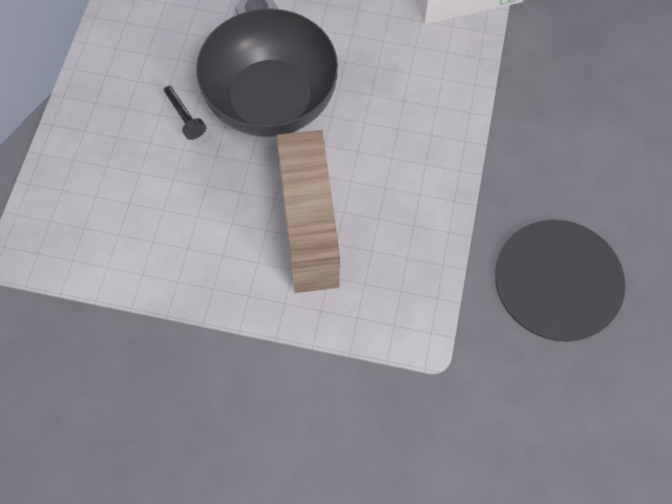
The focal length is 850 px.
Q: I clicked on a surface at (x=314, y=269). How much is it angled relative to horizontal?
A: 90°
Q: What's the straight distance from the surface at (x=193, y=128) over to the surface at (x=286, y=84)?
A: 90 mm
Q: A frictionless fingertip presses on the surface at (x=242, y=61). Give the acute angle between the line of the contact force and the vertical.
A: 35°
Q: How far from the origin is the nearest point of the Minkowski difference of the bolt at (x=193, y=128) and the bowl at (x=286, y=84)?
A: 12 mm
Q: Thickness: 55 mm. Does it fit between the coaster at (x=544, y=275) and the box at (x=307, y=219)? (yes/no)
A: yes
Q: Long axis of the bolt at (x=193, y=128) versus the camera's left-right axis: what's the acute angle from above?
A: 58°
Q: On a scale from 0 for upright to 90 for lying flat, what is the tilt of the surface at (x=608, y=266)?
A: 90°
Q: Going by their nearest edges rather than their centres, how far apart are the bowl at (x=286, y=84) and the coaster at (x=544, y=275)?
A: 179 mm
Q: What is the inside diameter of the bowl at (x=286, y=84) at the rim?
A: 111 mm
